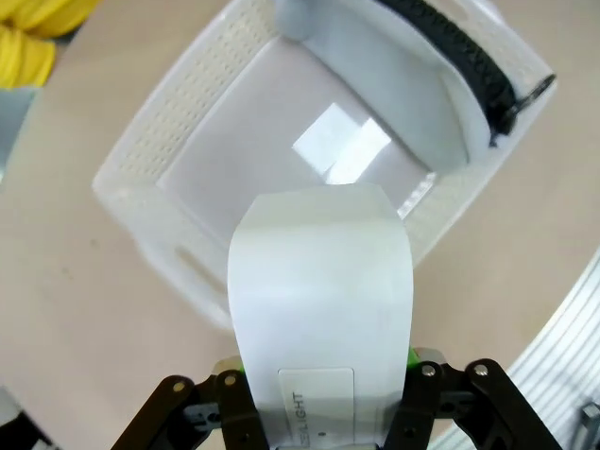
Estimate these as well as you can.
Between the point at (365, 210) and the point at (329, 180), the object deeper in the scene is the point at (329, 180).
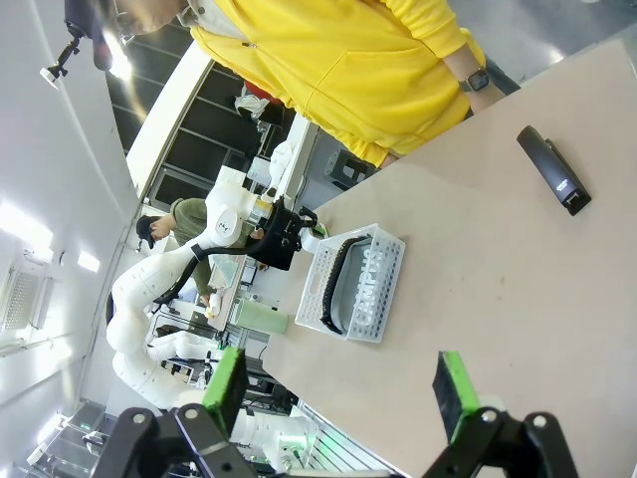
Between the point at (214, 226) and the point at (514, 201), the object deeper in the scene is the point at (214, 226).
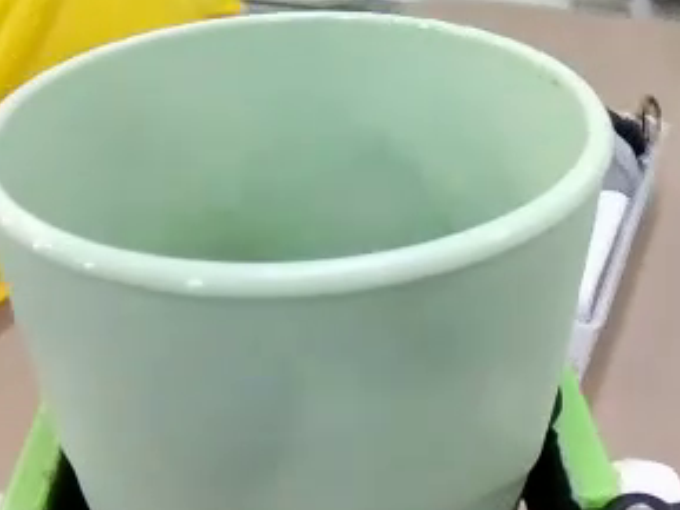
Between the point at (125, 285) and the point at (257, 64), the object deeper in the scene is the point at (257, 64).
